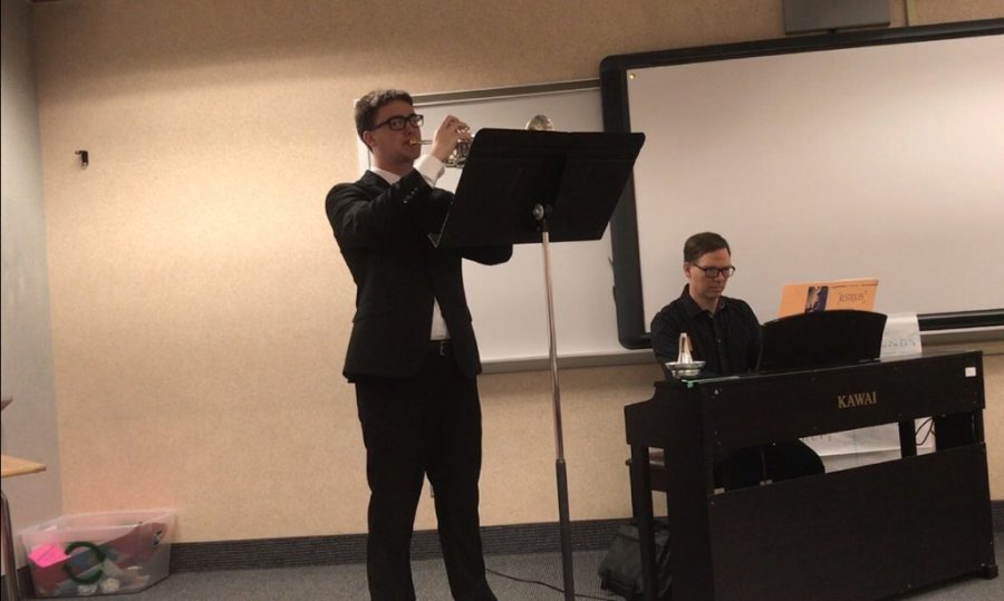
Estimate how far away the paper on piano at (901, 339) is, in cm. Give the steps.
Edge pixels: (900, 314), (900, 357)
Real span ≈ 16.7 cm
Span in pixels = 357 - 314 = 43 px
Focal length ≈ 830 px
Depth = focal length · real span / span in pixels = 830 · 16.7 / 43 = 322.3 cm
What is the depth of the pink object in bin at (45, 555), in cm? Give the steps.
Edge pixels: (29, 561), (63, 548)
Real span ≈ 14.8 cm
Span in pixels = √((63 - 29)² + (561 - 548)²) = 36 px
Depth = focal length · real span / span in pixels = 830 · 14.8 / 36 = 341.2 cm
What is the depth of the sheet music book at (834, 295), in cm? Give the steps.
Edge pixels: (780, 300), (876, 294)
Real span ≈ 33.7 cm
Span in pixels = √((876 - 780)² + (300 - 294)²) = 96 px
Depth = focal length · real span / span in pixels = 830 · 33.7 / 96 = 291.4 cm
